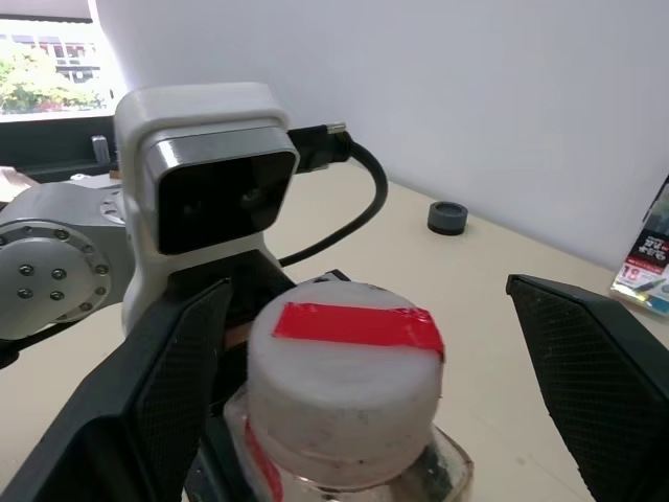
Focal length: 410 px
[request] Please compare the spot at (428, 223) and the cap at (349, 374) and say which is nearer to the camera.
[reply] The cap at (349, 374).
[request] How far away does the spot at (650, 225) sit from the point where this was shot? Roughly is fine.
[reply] 0.52m.
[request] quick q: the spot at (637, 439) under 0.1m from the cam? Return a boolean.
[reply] True
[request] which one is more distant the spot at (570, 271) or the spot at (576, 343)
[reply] The spot at (570, 271).
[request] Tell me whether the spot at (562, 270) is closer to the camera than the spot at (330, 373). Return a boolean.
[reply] False
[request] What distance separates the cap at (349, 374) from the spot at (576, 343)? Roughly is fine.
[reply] 0.04m.
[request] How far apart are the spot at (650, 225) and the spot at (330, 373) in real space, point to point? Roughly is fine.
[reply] 0.60m.
